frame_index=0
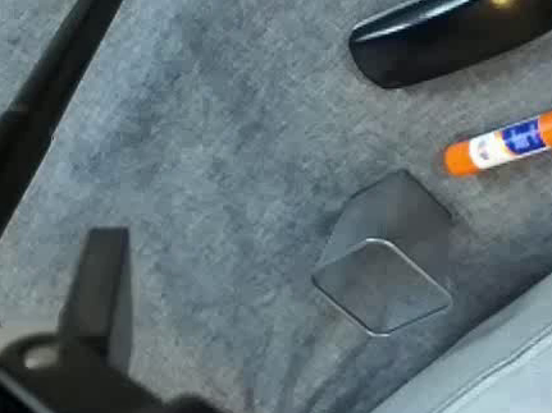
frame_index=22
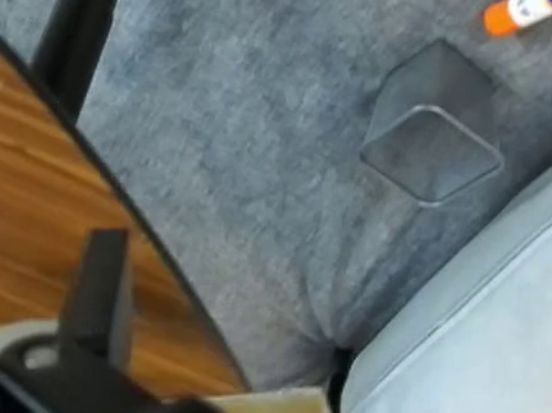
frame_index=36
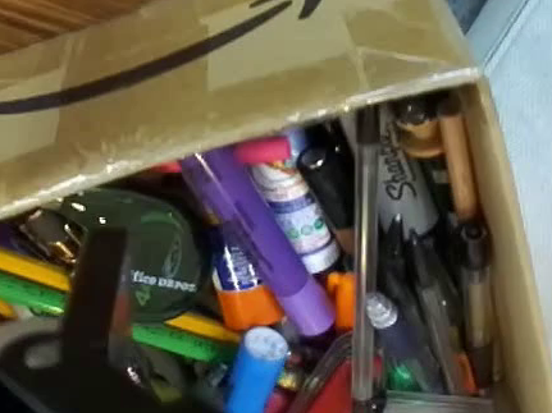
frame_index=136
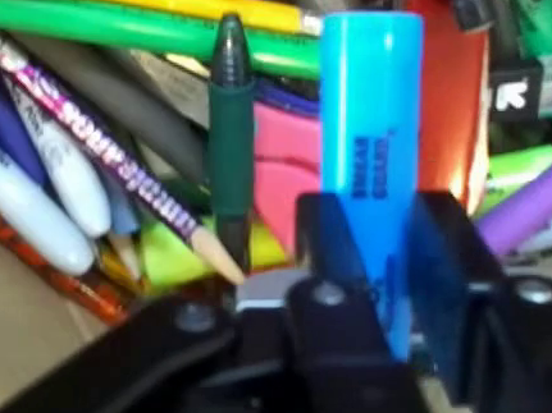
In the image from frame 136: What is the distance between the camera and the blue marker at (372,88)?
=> Somewhere near 16.6 centimetres.
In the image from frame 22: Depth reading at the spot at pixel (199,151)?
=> I'd estimate 89.4 centimetres.
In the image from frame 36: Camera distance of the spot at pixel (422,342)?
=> Approximately 36.2 centimetres.
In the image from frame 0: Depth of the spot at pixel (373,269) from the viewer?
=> It's about 78.8 centimetres away.
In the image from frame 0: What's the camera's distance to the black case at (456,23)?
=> Approximately 69.3 centimetres.
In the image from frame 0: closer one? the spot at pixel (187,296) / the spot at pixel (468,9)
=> Should be the spot at pixel (468,9).
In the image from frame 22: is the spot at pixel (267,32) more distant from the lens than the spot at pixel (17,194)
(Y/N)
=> Y
